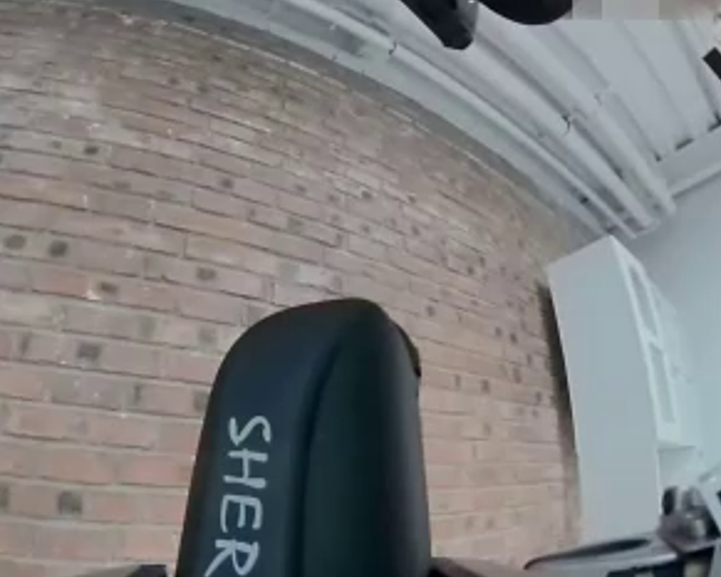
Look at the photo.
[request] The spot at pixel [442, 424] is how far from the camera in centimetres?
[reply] about 84.3 cm
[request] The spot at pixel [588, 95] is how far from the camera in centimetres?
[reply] about 145.0 cm
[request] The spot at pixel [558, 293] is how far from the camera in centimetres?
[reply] about 128.2 cm
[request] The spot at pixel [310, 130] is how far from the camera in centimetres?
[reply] about 102.6 cm
